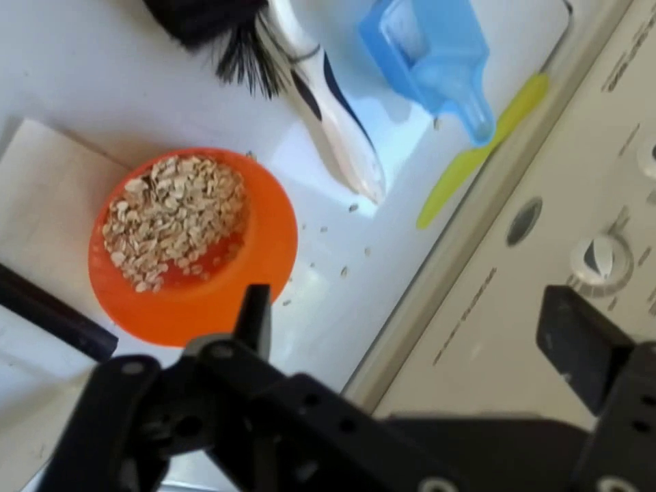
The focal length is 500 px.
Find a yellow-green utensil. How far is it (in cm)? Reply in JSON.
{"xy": [477, 157], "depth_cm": 44.2}
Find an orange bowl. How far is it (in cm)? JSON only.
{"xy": [251, 273], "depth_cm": 34.7}
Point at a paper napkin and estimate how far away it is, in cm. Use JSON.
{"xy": [40, 184], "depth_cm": 28.6}
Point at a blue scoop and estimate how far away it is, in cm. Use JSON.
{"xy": [436, 55], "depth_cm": 33.0}
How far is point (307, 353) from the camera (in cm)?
42.9
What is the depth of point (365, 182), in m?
0.362
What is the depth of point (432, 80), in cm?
33.7
